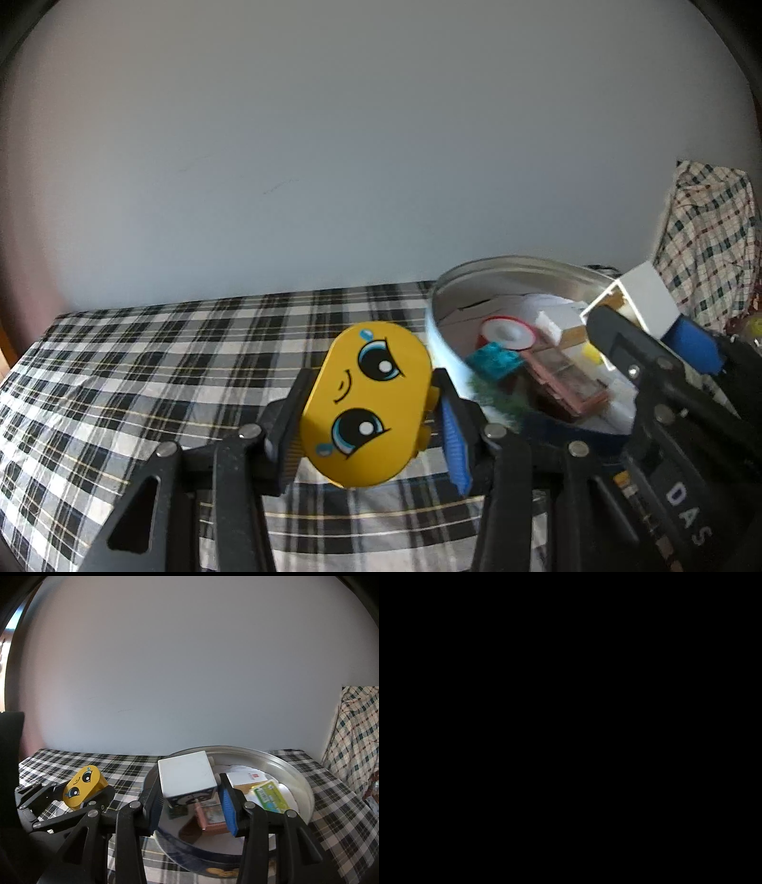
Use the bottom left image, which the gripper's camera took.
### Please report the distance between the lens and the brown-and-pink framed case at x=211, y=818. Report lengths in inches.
6.5in

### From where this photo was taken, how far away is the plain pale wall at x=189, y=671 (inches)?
14.0in

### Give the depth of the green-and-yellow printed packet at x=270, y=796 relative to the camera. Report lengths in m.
0.176m

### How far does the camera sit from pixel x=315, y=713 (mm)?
391mm

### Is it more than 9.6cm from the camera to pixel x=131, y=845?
Nope

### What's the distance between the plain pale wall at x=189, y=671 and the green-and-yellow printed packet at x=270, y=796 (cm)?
34.1cm

